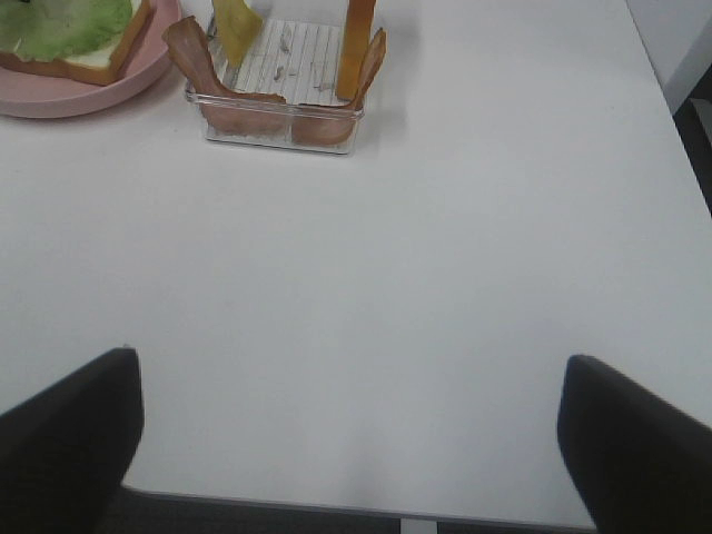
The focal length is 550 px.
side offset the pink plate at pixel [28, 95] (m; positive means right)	-0.25
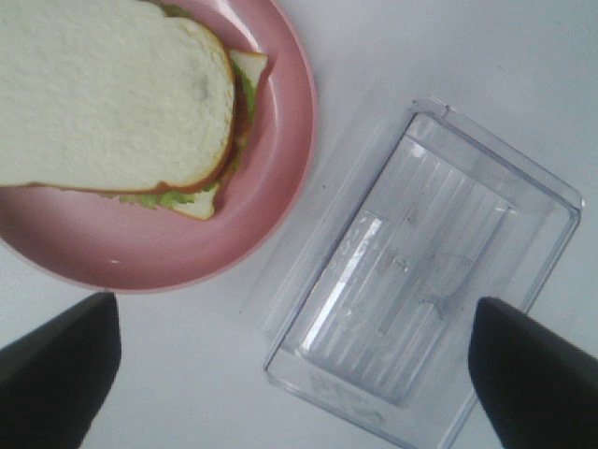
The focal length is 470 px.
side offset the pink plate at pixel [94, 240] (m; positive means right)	-0.12
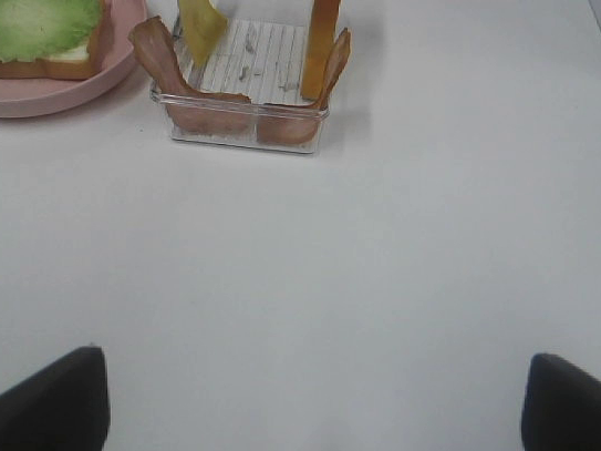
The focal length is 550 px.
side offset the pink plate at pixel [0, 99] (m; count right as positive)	-0.23
